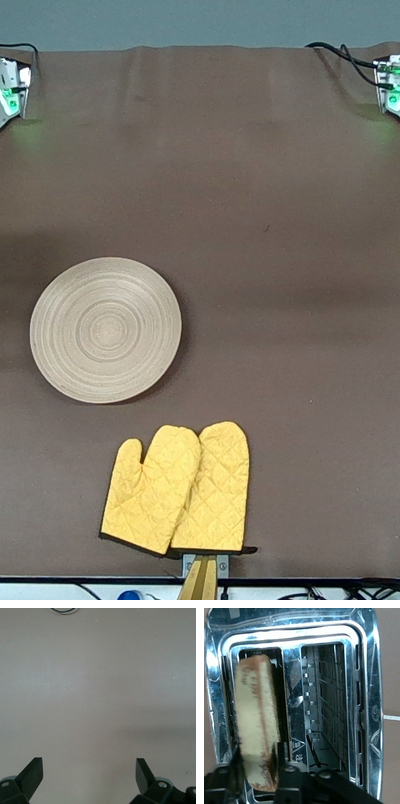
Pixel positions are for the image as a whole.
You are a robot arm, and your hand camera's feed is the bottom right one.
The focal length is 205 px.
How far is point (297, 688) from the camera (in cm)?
17.3
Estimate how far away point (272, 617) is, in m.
0.16
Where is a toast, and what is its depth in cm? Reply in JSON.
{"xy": [257, 715], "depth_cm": 14.9}
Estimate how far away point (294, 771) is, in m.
0.12
